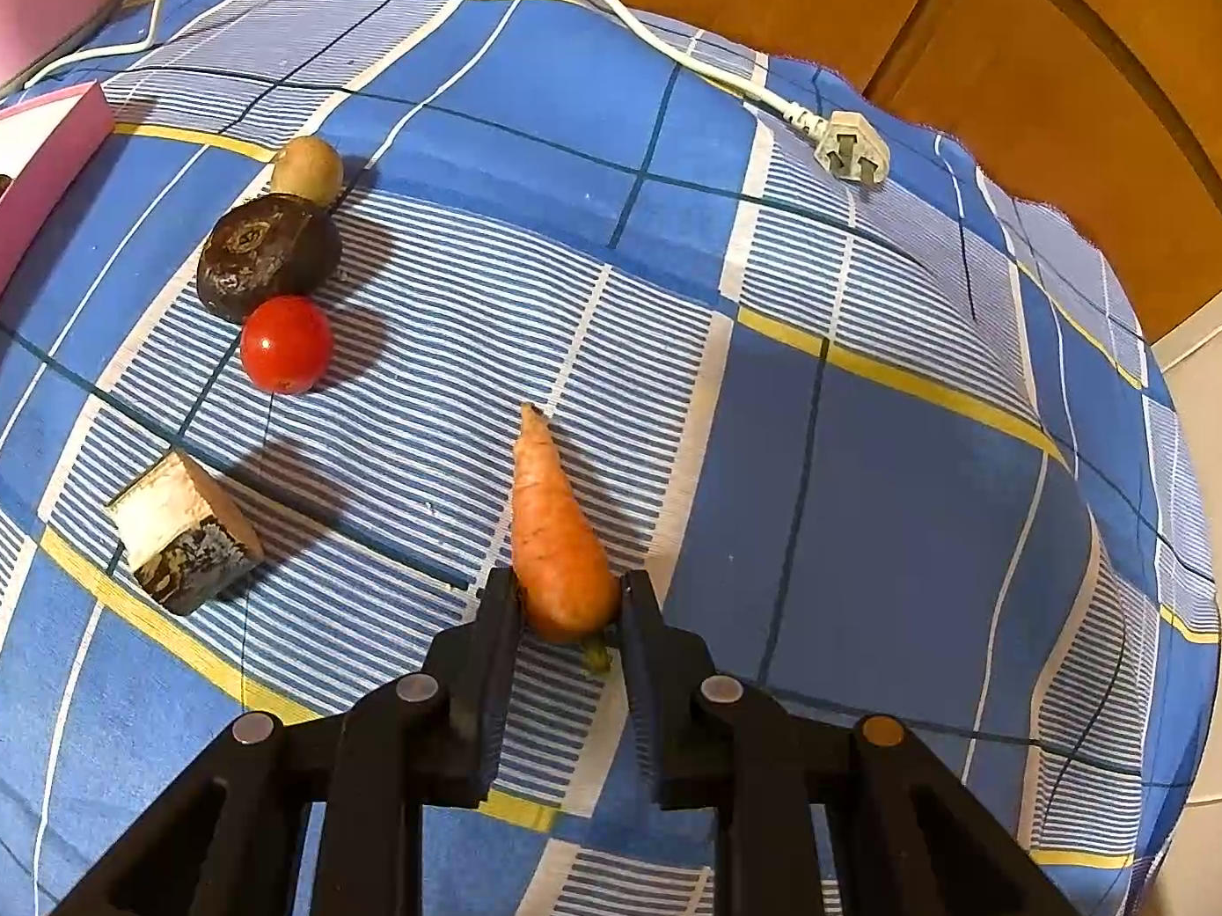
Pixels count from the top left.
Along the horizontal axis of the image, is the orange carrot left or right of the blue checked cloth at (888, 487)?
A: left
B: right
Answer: A
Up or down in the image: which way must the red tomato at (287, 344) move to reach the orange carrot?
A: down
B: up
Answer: A
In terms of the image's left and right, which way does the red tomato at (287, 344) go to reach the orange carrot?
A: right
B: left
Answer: A
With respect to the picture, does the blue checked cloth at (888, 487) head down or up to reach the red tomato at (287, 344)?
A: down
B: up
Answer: B
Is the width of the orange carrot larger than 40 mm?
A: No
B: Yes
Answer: A
